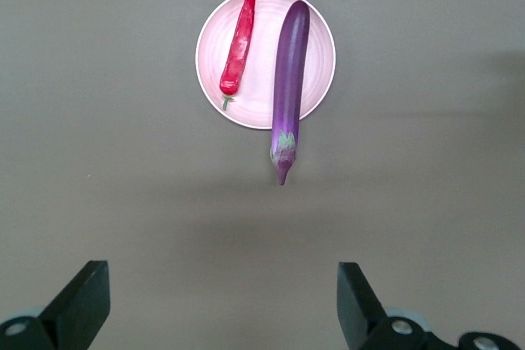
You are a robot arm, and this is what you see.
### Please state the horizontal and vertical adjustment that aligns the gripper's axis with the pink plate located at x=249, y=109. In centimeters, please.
right: 1.0, then up: 4.8

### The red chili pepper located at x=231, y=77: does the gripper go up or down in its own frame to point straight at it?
up

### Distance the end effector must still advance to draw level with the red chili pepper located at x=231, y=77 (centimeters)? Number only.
39.2

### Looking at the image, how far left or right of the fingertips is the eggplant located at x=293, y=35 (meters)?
right: 0.068

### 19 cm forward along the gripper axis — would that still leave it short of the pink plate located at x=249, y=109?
Yes

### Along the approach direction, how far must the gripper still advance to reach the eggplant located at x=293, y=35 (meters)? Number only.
0.363

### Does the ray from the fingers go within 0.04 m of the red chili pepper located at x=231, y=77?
No

